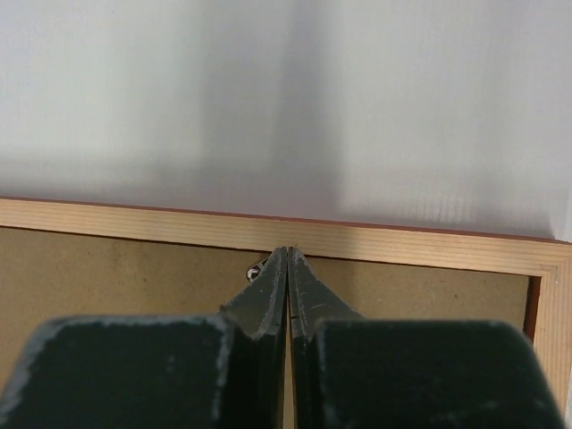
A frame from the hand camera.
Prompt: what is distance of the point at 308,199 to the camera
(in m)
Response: 0.181 m.

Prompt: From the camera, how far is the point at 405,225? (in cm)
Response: 17.5 cm.

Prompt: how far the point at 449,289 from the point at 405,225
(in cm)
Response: 3.9 cm.

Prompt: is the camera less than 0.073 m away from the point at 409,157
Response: No.

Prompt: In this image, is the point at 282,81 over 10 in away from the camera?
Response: No.

